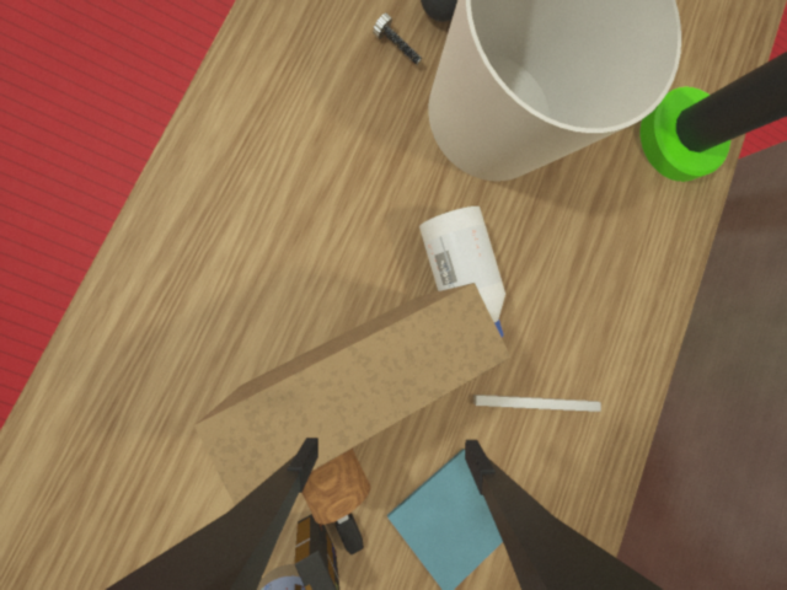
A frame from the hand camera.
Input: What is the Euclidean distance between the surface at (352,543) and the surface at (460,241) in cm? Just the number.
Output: 24.7
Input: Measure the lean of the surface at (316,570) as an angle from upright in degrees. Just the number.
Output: 90
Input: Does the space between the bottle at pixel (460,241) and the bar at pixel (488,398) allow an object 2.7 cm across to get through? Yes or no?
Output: yes
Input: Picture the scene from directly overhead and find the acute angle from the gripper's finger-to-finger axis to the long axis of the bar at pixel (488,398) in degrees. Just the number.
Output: 4
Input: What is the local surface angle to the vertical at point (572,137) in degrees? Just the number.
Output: 5
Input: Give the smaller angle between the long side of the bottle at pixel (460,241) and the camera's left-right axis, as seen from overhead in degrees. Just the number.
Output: 73
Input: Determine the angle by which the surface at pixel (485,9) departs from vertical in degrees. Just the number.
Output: 6
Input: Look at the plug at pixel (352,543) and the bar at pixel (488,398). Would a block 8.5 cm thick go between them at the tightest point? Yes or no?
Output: yes
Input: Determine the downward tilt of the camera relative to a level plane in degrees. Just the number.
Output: 78
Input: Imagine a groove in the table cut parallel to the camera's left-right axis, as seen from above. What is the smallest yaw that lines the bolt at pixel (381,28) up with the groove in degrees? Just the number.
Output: 40
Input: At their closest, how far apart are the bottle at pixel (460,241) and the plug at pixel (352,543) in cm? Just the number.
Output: 15.9
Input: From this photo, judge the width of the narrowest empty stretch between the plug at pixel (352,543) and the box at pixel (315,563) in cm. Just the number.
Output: 0.8
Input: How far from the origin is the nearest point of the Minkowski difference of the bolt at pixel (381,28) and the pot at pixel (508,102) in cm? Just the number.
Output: 1.8
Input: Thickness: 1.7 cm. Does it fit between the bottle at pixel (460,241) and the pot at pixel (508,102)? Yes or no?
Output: yes
